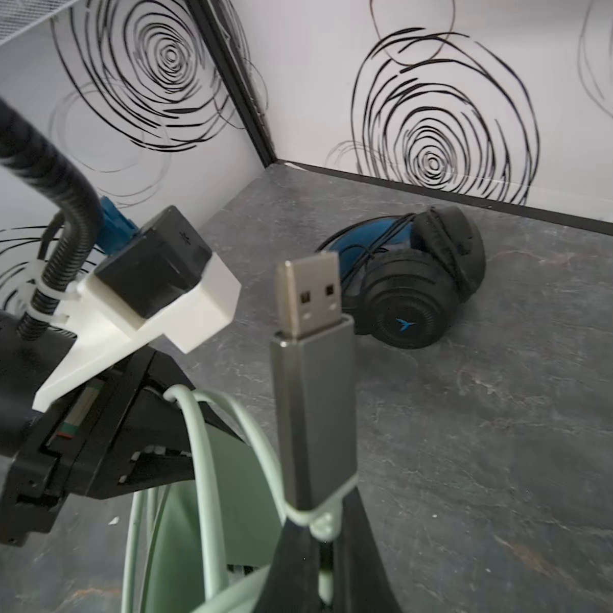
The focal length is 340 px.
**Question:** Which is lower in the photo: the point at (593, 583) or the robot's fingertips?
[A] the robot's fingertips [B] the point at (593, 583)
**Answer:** [B]

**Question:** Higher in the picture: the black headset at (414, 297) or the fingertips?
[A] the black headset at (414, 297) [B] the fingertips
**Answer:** [A]

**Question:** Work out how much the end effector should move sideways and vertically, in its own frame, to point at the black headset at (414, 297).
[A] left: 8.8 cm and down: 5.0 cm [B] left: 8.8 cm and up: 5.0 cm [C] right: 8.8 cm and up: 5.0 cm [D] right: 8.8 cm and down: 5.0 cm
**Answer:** [D]

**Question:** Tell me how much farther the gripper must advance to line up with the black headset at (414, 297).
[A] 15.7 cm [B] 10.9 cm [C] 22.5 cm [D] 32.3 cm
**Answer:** [C]

